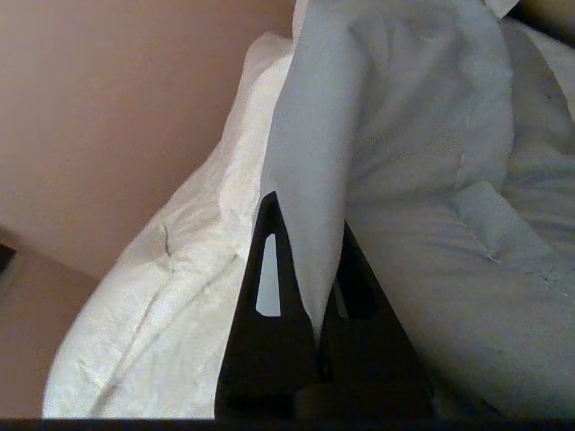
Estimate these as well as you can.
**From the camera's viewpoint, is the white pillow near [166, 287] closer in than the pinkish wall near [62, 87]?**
Yes.

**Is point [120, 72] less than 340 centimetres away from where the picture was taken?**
Yes.

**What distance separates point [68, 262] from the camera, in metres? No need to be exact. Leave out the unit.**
2.77

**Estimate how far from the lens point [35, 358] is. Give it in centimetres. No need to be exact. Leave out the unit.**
232

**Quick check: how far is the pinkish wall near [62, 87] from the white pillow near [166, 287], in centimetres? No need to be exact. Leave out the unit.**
141

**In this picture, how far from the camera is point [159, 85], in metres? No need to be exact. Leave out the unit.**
2.03

